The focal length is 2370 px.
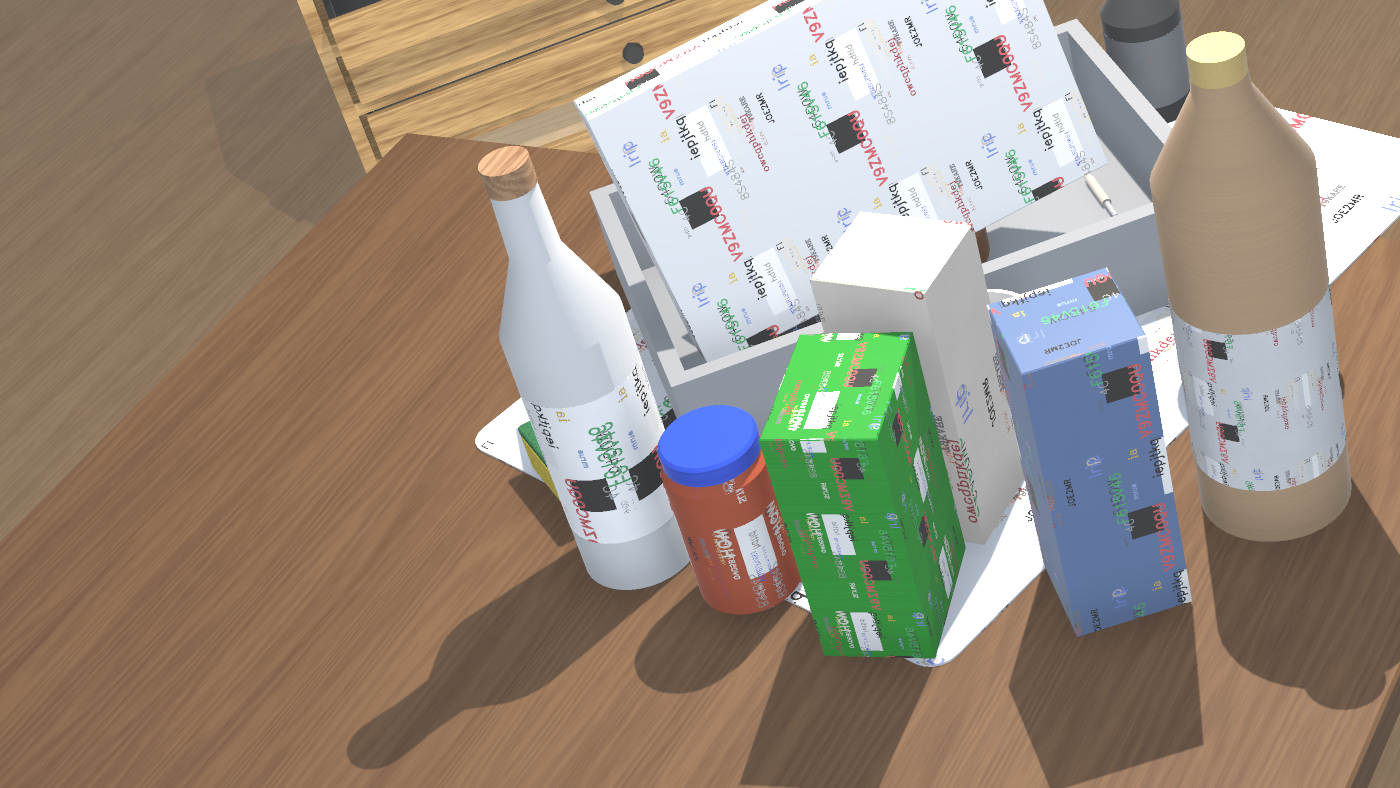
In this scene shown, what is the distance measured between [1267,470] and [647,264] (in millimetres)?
562

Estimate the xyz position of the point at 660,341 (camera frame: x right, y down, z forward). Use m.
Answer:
(-0.026, -0.034, 1.555)

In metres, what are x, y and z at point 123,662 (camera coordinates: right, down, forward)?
(-0.379, 0.177, 1.558)

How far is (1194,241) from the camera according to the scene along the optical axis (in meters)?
1.261

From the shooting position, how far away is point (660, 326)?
5.145 feet

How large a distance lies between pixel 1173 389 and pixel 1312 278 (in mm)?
235

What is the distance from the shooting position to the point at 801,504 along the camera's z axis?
1320 mm

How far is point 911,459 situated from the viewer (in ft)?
4.371

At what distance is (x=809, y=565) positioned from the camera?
1.350 m

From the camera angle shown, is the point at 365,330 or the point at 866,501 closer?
the point at 866,501

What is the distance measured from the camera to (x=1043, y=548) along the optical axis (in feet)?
4.550

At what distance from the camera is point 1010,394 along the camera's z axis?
1.313 m

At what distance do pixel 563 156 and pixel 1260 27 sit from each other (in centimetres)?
147.3

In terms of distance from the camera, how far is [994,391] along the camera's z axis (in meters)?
1.419

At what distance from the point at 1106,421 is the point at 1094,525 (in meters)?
0.071

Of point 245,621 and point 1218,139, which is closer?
point 1218,139

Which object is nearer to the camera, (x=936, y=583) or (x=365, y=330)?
(x=936, y=583)

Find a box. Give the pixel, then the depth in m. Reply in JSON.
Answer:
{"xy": [830, 142], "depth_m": 1.516}
